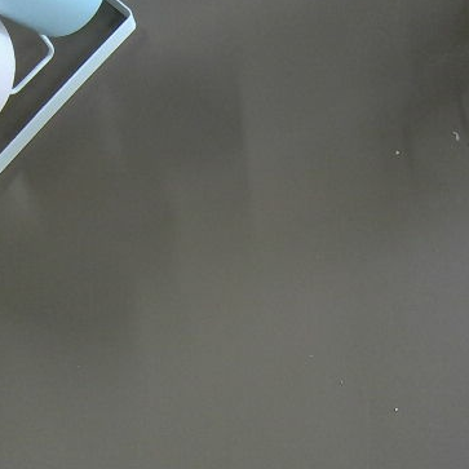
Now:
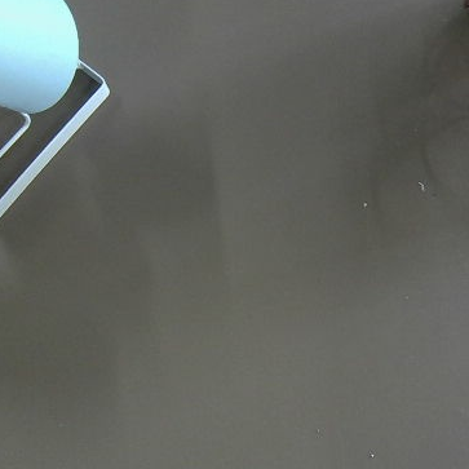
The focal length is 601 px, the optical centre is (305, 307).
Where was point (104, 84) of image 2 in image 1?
[130, 17]
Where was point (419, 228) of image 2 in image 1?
[451, 178]
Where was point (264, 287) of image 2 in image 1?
[289, 233]
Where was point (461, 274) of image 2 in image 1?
out of view
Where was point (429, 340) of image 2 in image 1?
[458, 294]
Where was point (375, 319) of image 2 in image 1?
[403, 271]
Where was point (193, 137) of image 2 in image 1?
[220, 76]
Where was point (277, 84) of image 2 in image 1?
[309, 24]
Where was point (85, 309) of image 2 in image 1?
[106, 249]
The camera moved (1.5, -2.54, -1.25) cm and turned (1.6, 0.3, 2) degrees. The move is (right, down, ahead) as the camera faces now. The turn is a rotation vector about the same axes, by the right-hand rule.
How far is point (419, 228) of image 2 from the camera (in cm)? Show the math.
Same point in image 1: (451, 178)
Lens distortion: small
Without the rotation = (451, 178) rotated by (-1.6, -0.3, -2) degrees = (443, 191)
Parallax in y = 191 - 228 = -37 px
Pixels from centre = 191 - 307 = -116 px
Depth = (focal length * move down - pixels from centre * move ahead) / parallax = (601 * (-2.54) - (-116) * (-1.25)) / (-37) = (-1526.54 - 145) / (-37) = -1671.54 / (-37) = 45.2 cm
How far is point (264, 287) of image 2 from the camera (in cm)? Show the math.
Same point in image 1: (289, 233)
Lens distortion: small
Without the rotation = (289, 233) rotated by (-1.6, -0.3, -2) degrees = (284, 251)
Parallax in y = 251 - 287 = -36 px
Pixels from centre = 251 - 307 = -56 px
Depth = (focal length * move down - pixels from centre * move ahead) / parallax = (601 * (-2.54) - (-56) * (-1.25)) / (-36) = (-1526.54 - 70) / (-36) = -1596.54 / (-36) = 44.3 cm
